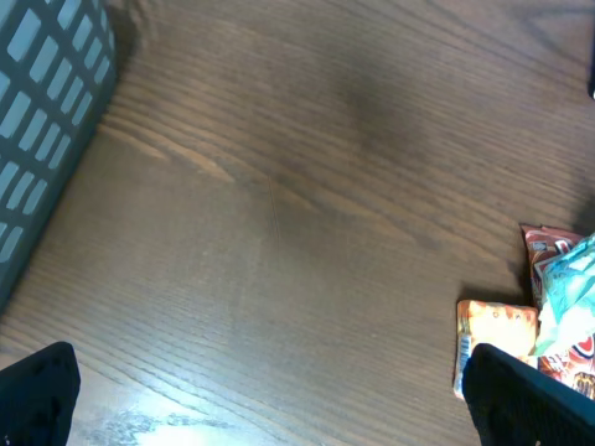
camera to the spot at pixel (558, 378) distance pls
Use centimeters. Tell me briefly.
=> In this image, the depth of the spot at pixel (558, 378) is roughly 31.8 cm.
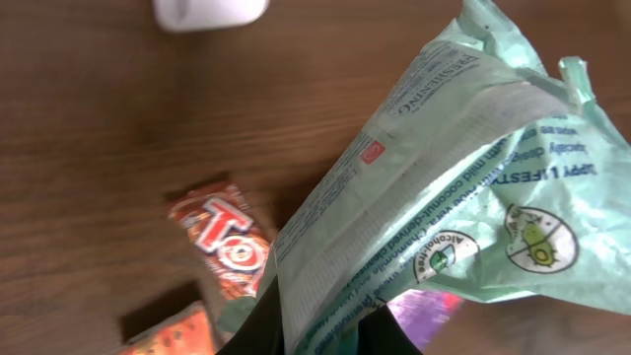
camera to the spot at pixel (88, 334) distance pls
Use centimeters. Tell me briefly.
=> In this image, the depth of the spot at pixel (88, 334) is roughly 19.5 cm.
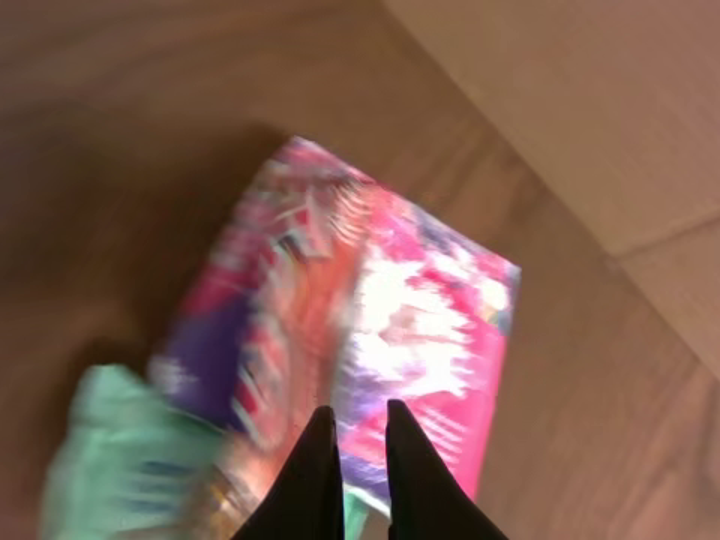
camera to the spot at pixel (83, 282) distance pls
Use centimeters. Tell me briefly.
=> In this image, the depth of the spot at pixel (83, 282) is roughly 21.1 cm.
